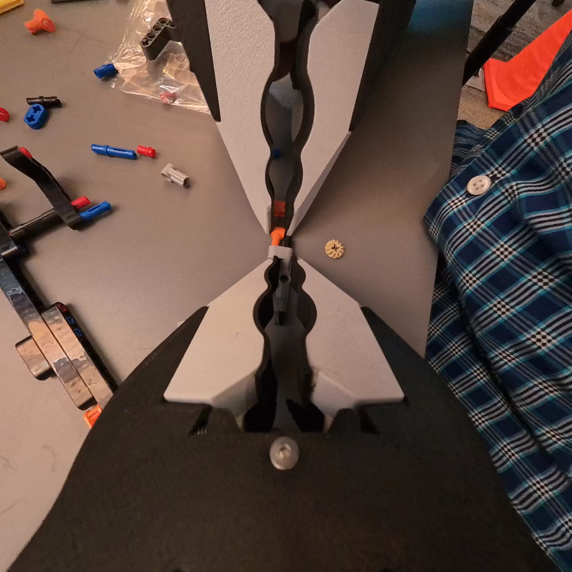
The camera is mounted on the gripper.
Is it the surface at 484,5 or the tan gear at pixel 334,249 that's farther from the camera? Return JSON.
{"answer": "surface at 484,5"}
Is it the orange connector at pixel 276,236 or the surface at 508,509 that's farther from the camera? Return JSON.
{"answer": "orange connector at pixel 276,236"}
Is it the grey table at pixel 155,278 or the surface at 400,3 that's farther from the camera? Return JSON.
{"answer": "grey table at pixel 155,278"}
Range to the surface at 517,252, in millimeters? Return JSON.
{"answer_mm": 121}
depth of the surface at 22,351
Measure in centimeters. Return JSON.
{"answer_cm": 11.8}
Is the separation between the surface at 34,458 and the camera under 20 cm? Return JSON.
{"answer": true}
